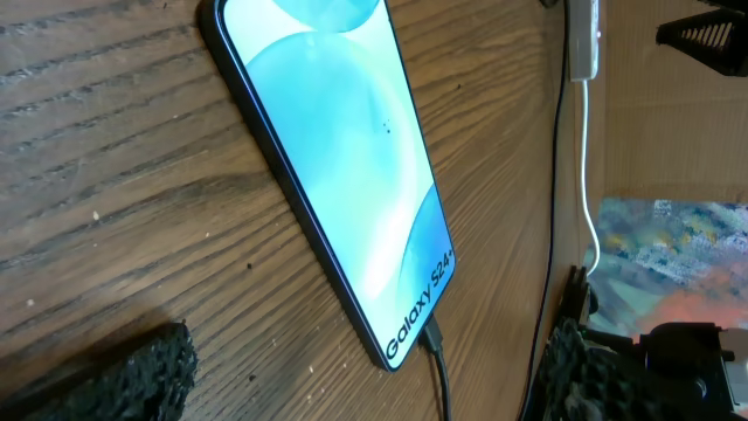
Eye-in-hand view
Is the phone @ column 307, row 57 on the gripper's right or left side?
left
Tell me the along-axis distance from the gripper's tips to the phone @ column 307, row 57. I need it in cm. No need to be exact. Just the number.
5
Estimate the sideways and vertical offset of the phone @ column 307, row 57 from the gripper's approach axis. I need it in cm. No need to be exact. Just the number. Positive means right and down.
[-2, -6]
